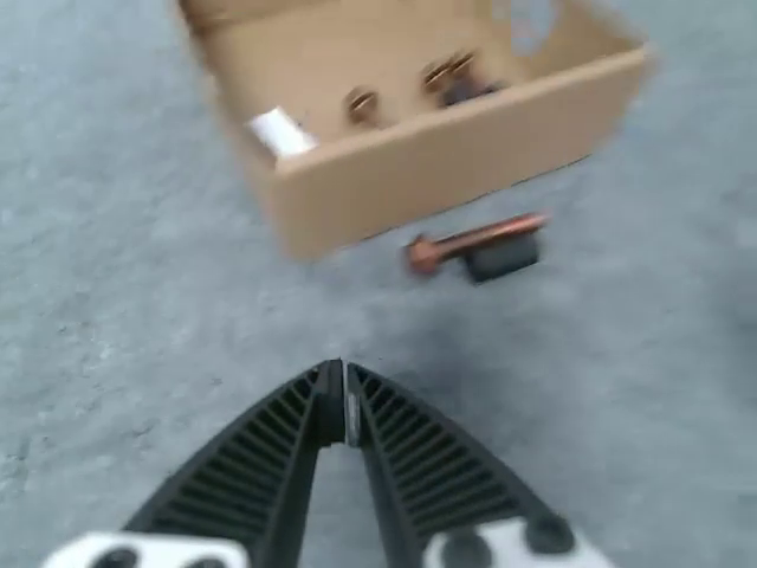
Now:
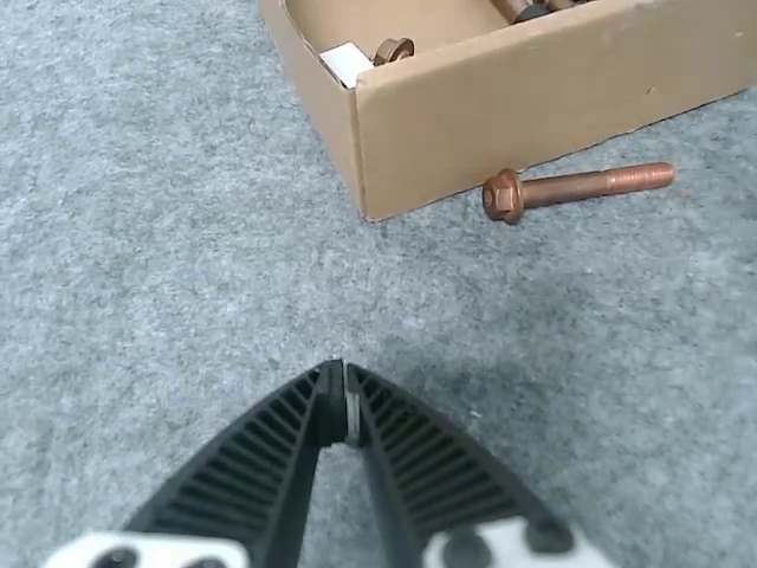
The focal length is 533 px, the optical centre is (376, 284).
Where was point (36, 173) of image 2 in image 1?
[0, 220]
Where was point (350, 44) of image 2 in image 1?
[277, 110]
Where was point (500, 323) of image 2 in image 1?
[400, 341]
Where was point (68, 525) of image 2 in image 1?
[49, 523]
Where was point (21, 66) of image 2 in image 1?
out of view
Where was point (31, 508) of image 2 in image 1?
[14, 508]
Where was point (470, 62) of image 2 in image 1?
[368, 148]
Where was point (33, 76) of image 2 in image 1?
out of view
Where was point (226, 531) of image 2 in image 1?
on the gripper
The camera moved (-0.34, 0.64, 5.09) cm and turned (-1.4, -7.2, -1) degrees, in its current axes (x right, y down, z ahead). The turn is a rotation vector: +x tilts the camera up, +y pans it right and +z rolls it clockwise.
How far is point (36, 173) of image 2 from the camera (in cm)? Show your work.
In image 1: (0, 220)
Lens distortion: small
Without the rotation = (0, 220) rotated by (1.4, 7.2, 1) degrees = (93, 206)
Disparity in x = 93 - 36 = 57 px
Pixels from centre = 93 - 376 = -283 px
Depth = (focal length × move right - pixels from centre × move ahead) / disparity = (533 × (-0.34) - (-283) × 5.09) / 57 = (-181.22 - (-1440.47)) / 57 = 1259.25 / 57 = 22.1 cm
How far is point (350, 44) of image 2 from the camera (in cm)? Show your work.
In image 1: (277, 110)
Lens distortion: small
Without the rotation = (277, 110) rotated by (1.4, 7.2, 1) degrees = (348, 97)
Disparity in y = 97 - 44 = 53 px
Pixels from centre = 97 - 284 = -187 px
Depth = (focal length × move down - pixels from centre × move ahead) / disparity = (533 × 0.64 - (-187) × 5.09) / 53 = (341.12 - (-951.83)) / 53 = 1292.95 / 53 = 24.4 cm
